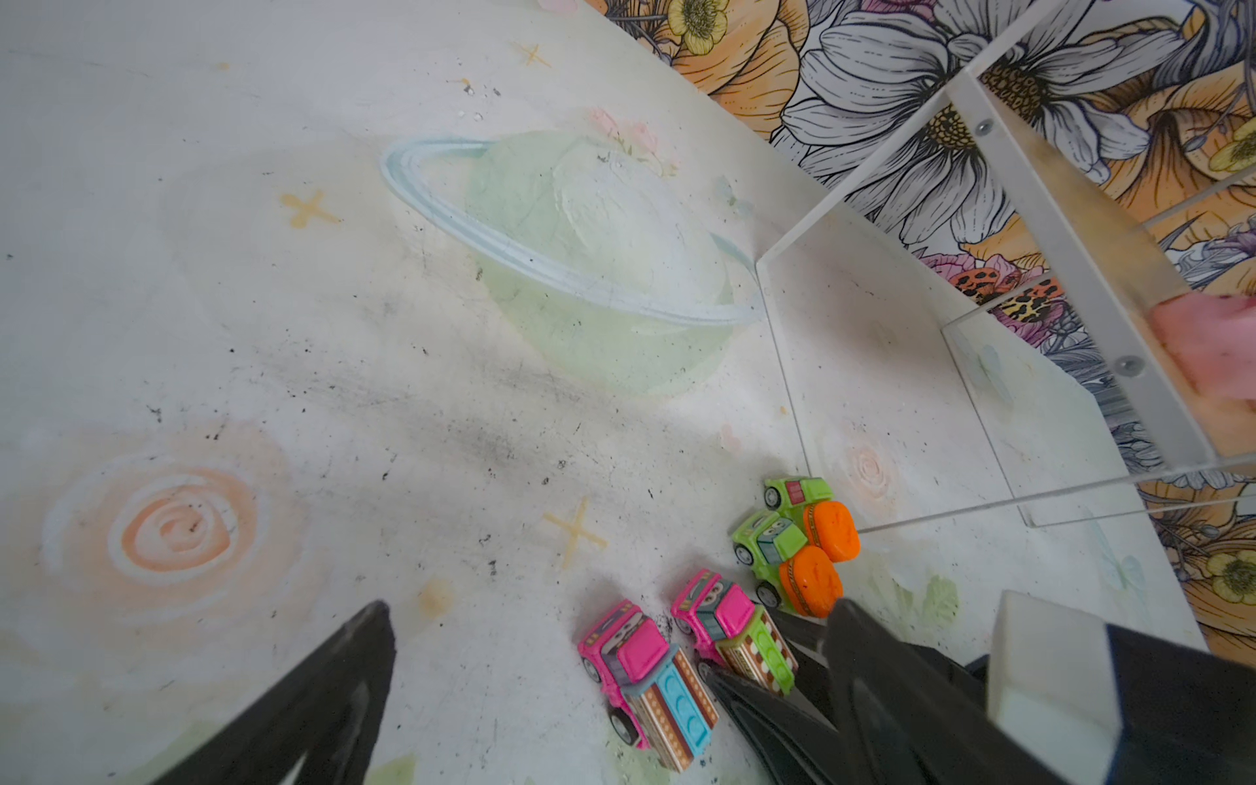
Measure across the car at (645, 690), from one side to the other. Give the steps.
Actual size ≈ 3.9 cm
Opposite edges: (610, 721), (686, 656)
Size in the image = √((686 - 610)² + (721 - 656)²) = 100 px
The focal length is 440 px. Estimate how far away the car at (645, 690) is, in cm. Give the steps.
Distance = focal length · actual size / size in the image = 440 · 3.9 / 100 = 17.2 cm
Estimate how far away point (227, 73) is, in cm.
20.9
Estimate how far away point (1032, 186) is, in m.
0.203
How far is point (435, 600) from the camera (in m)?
0.166
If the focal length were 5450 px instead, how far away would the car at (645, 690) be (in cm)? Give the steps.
Distance = focal length · actual size / size in the image = 5450 · 3.9 / 100 = 212.6 cm
